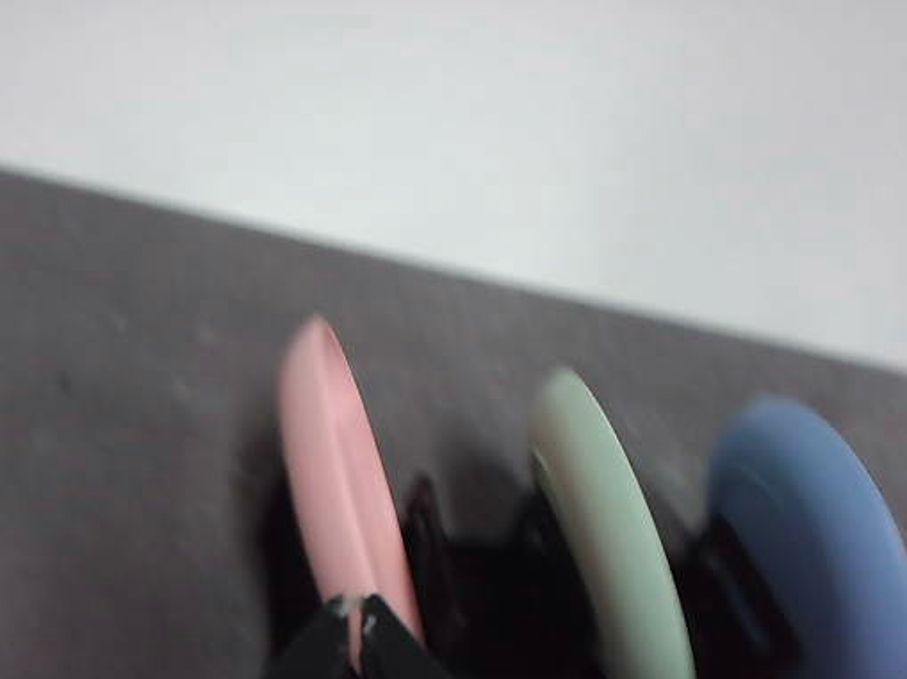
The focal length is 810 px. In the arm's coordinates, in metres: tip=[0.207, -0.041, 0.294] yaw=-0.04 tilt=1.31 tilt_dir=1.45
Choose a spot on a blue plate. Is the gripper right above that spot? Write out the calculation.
Blue plate: at (795, 494)
Spot straight below the gripper: below the image
Offset right in the image ≈ 0.273 m
Offset up in the image ≈ 0.240 m
Image right, in the arm's axes = (cos(yaw), sin(yaw)) = (cos(-0.04), sin(-0.04)) = (0.999, -0.040)
Image up, in the arm's axes = (-sin(yaw), cos(yaw)) = (0.040, 0.999)
Move = offset right · image right + offset up · image up = 0.273 · (0.999, -0.040) + 0.240 · (0.040, 0.999) = (0.282, 0.229) m
Target = tip + move = (0.207, -0.041) + (0.282, 0.229) = (0.489, 0.188) m
Length of the move = √(0.282² + 0.229²) = 0.363 m
Lined up (within 0.02 m)? 0.363 ≥ 0.02, so no
